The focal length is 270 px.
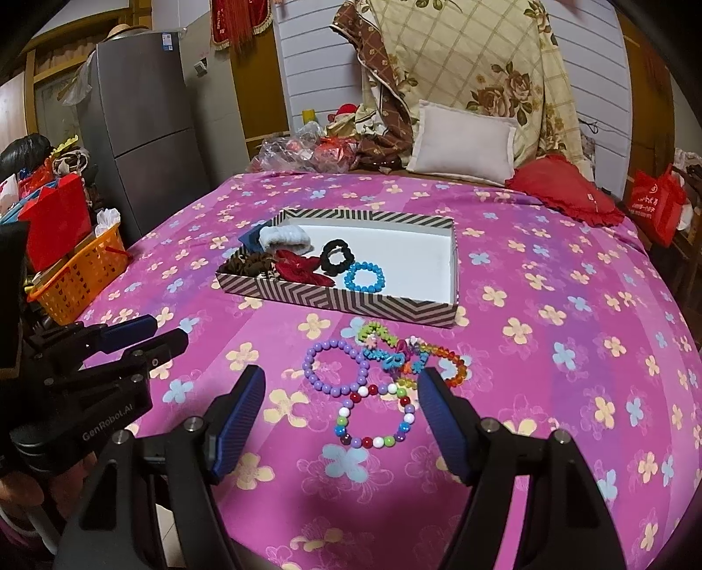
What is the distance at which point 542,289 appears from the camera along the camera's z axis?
1.026ft

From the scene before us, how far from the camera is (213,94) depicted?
4.054 feet

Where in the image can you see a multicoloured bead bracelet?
(342, 423)

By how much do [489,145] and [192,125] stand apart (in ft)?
5.013

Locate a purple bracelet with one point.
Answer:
(307, 368)

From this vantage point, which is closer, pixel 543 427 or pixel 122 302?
pixel 543 427

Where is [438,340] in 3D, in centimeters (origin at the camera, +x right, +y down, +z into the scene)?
(10.9, 4.4, 27.8)

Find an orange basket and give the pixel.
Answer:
(84, 272)

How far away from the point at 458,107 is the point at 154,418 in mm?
1315

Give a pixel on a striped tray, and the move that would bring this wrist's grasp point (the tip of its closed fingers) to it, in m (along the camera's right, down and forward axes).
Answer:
[351, 303], offset (0.014, -0.033, 0.180)

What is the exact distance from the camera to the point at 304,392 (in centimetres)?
24.9

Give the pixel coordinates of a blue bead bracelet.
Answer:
[349, 276]

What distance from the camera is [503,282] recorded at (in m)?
0.336

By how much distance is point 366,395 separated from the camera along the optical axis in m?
0.234

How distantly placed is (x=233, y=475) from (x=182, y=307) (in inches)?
11.21

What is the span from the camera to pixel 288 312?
1.119ft

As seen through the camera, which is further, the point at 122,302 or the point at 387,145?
the point at 387,145

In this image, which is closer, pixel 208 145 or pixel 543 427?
pixel 543 427

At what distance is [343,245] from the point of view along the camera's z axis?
1.376ft

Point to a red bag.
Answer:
(654, 202)

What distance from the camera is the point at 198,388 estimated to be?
260 millimetres

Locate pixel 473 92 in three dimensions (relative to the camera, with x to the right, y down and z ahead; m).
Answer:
(0.542, -0.834, 0.735)

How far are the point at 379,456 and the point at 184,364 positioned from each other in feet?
0.818
